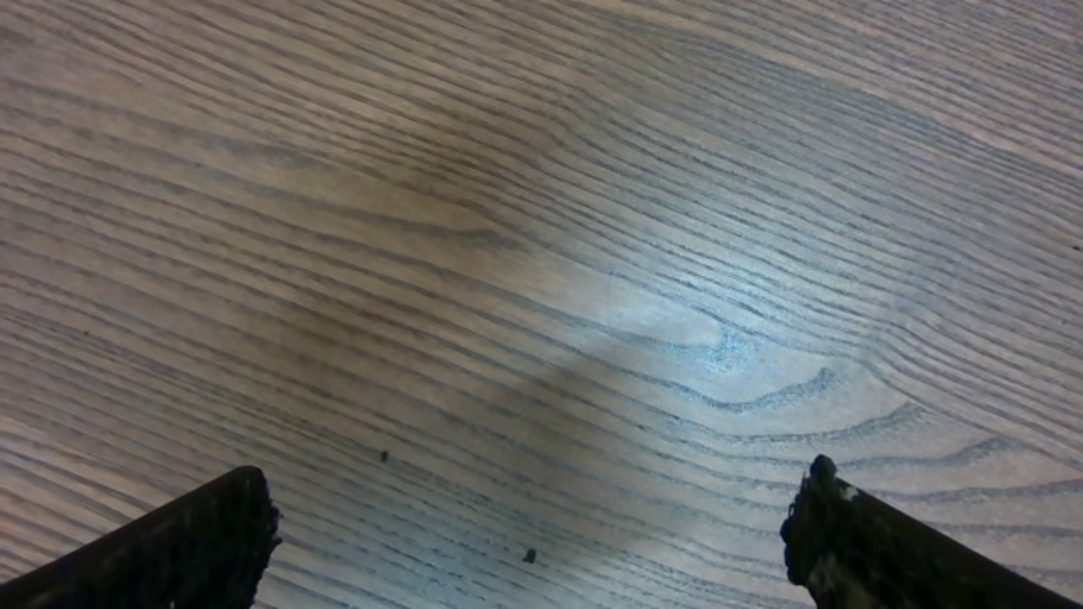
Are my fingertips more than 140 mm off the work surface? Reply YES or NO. NO
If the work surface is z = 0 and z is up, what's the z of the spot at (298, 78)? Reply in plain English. It's 0 mm up.
